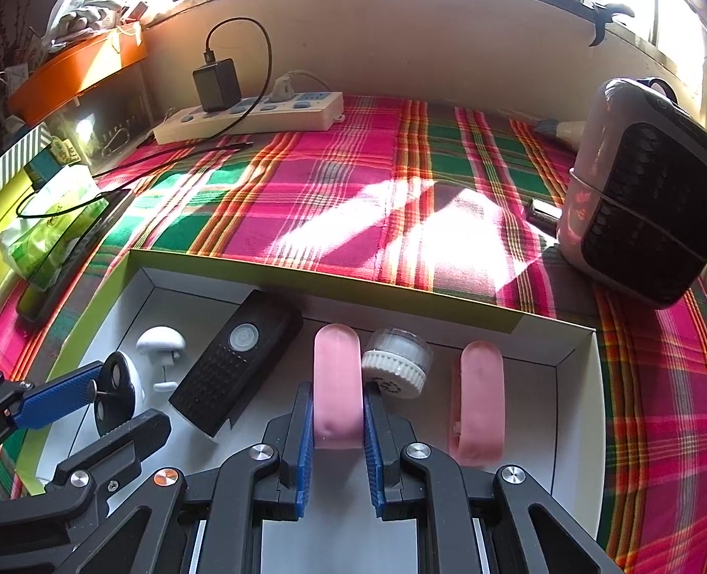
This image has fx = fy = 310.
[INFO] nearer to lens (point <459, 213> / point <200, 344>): Point <200, 344>.
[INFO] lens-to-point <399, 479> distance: 7.0cm.
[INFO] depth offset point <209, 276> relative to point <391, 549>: 5.9cm.
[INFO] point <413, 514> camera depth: 6.3cm.
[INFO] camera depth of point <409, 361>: 10.8cm.
